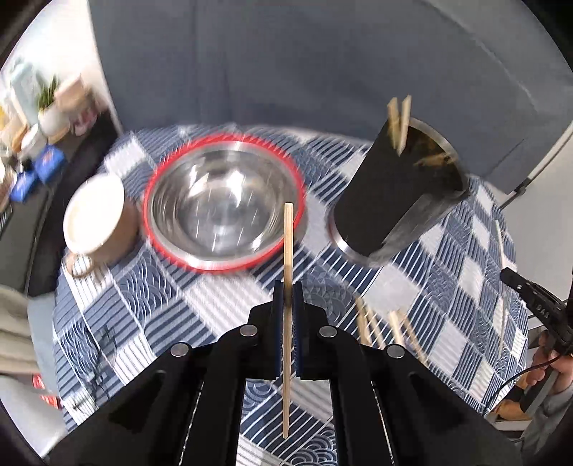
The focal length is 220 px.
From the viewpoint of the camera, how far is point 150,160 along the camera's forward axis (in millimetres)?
300

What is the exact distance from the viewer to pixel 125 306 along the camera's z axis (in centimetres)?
20.5

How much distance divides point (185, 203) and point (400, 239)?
0.813ft

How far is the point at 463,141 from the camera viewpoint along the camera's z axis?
344mm

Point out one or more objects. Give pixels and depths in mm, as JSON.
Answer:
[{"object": "chopstick", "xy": [287, 251], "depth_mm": 127}]

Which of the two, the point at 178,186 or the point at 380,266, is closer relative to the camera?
the point at 178,186

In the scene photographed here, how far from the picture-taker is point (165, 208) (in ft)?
0.722

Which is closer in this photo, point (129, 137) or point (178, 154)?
point (178, 154)

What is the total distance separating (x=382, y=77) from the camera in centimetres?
25.6

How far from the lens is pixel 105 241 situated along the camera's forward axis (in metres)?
0.174

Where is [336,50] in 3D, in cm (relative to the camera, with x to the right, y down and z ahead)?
(7.1, -26.1, 22.3)

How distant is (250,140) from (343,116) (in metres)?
0.185

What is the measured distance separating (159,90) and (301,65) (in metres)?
0.233

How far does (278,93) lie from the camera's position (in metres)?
0.298

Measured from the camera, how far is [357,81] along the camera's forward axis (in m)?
0.270

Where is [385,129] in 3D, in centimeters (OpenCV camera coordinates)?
(9.2, -9.6, 16.9)

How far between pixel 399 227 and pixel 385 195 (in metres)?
0.035

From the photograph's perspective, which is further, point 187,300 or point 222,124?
point 222,124
